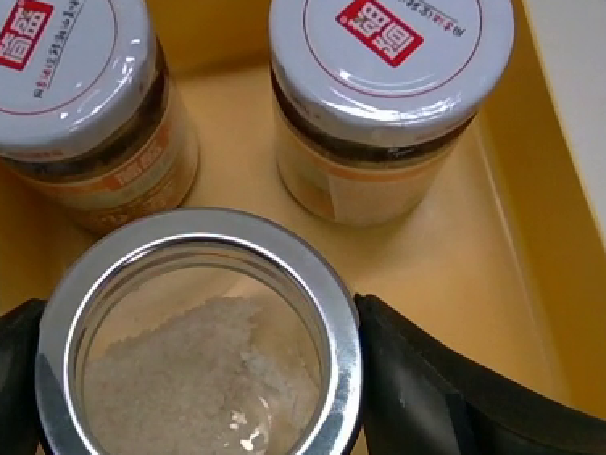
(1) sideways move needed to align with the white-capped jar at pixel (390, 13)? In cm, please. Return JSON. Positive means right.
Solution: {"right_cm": 4.7}
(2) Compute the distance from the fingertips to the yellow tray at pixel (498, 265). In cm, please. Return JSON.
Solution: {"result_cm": 13.6}
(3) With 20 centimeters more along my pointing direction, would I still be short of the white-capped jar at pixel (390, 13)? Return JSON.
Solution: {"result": false}
